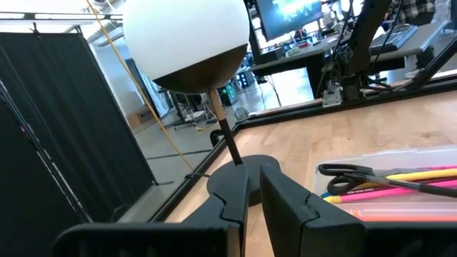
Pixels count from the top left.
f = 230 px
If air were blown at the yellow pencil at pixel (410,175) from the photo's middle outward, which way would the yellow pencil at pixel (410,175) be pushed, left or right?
right
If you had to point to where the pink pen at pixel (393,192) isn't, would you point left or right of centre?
left
